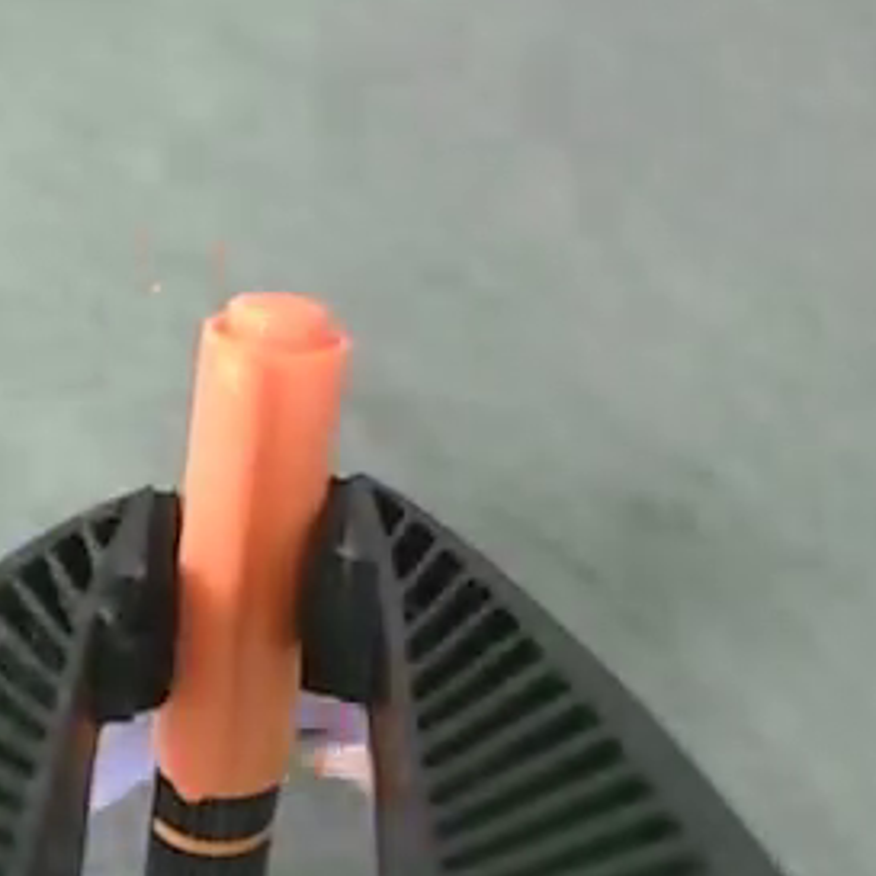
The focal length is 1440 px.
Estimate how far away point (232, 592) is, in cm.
12.3
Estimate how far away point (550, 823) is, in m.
0.09
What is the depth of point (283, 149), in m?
0.47
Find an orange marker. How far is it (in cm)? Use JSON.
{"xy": [274, 354], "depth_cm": 11.6}
